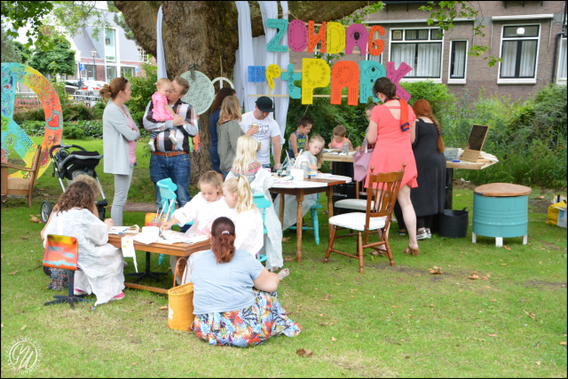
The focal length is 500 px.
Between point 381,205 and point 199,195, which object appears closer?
point 199,195

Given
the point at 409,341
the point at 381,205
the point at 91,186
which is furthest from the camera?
the point at 381,205

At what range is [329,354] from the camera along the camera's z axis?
3.49m

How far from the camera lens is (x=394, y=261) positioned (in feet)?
19.0

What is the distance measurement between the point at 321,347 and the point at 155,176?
10.3 feet

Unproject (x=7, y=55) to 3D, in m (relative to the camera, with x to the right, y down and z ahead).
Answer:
(-5.91, -2.87, 10.76)

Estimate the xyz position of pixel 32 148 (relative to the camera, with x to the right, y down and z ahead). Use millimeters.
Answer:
(-4534, -736, 9062)

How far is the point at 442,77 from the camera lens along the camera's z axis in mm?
18766

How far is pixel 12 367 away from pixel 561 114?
11612 mm

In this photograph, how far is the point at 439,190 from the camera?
674 cm

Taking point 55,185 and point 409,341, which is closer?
point 409,341

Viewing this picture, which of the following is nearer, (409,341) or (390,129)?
(409,341)

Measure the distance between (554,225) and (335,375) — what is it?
18.5 ft

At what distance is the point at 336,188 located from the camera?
7742 mm

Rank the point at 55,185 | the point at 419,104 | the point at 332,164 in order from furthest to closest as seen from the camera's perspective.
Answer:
the point at 55,185 > the point at 332,164 > the point at 419,104

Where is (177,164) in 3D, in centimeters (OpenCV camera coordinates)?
(-124, -29, 582)

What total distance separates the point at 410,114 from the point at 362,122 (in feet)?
23.1

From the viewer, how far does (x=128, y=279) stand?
5074mm

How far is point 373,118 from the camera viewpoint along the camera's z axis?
586 centimetres

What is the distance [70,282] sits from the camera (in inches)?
168

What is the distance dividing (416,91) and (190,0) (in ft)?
28.0

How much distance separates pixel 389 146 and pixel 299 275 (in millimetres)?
1854

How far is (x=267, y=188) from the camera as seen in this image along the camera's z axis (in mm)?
5281
